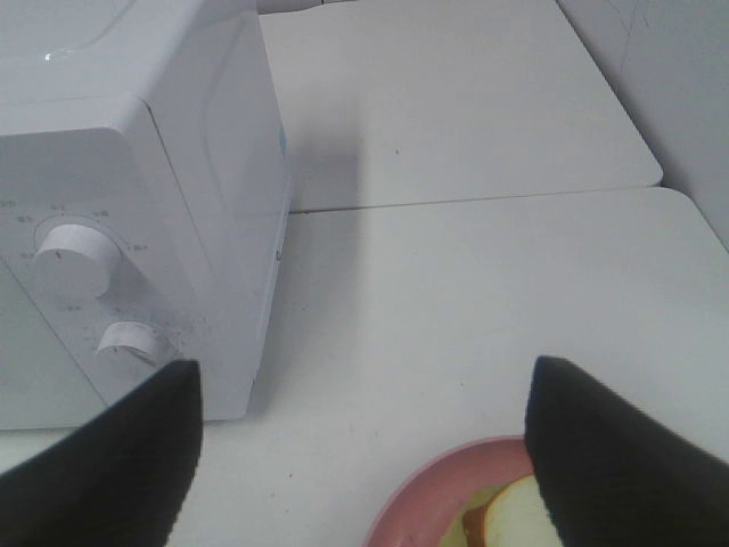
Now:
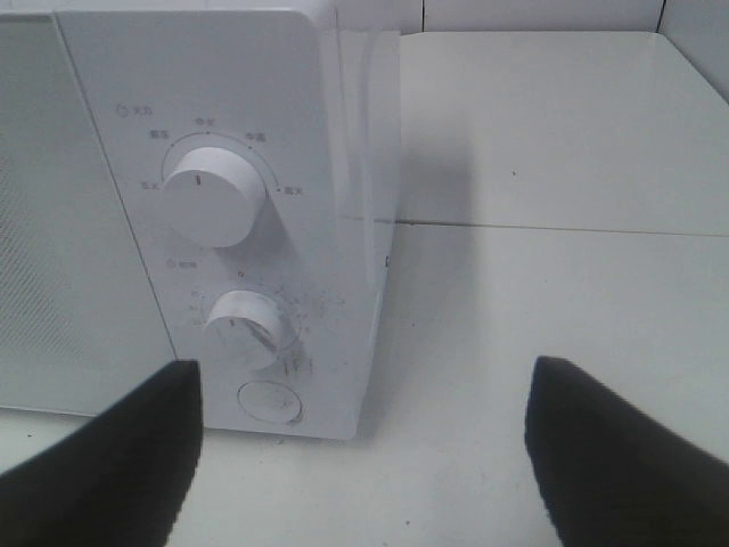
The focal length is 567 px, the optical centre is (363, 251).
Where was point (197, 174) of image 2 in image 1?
[57, 251]
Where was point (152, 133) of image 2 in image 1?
[19, 219]
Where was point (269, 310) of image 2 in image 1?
[146, 335]
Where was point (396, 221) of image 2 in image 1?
[291, 213]
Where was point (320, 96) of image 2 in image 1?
[142, 182]
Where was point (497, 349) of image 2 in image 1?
[371, 321]
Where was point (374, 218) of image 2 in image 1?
[249, 230]
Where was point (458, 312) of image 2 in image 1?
[341, 293]
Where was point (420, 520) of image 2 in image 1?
[302, 471]
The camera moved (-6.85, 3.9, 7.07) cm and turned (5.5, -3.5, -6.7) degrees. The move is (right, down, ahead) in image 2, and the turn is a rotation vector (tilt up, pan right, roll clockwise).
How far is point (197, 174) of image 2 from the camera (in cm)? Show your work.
Match in image 1: (57, 251)
Lens distortion: small
Corrected for the turn = (57, 251) rotated by (-5.5, 3.5, 6.7) degrees = (99, 272)
Disparity in x = 99 - 197 = -98 px
Pixels from centre = 99 - 363 = -264 px
Depth = (focal length × move right - pixels from centre × move ahead) / disparity = (567 × (-6.85) - (-264) × 7.07) / (-98) = (-3883.95 - (-1866.48)) / (-98) = -2017.47 / (-98) = 20.6 cm
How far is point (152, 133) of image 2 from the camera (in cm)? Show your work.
Match in image 1: (19, 219)
Lens distortion: small
Corrected for the turn = (19, 219) rotated by (-5.5, 3.5, 6.7) degrees = (69, 237)
Disparity in y = 237 - 133 = 104 px
Pixels from centre = 237 - 251 = -14 px
Depth = (focal length × move down - pixels from centre × move ahead) / disparity = (567 × 3.9 - (-14) × 7.07) / 104 = (2211.3 - (-98.98)) / 104 = 2310.28 / 104 = 22.2 cm
